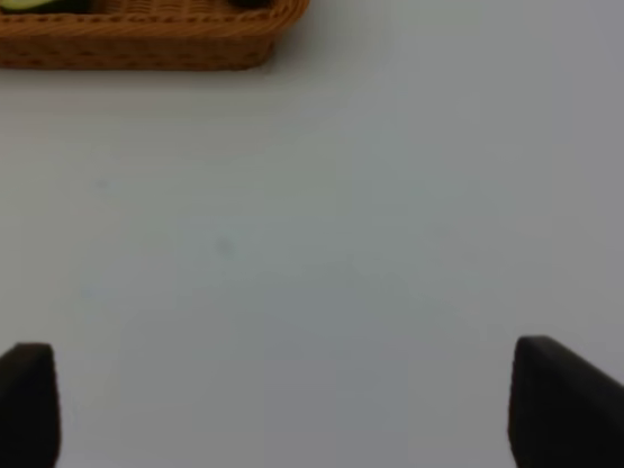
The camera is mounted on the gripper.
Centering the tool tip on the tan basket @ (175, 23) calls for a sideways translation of 6.1 centimeters to the left.
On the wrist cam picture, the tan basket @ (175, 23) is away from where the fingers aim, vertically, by 1.1 centimeters up.
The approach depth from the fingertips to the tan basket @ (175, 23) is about 36.6 centimeters.
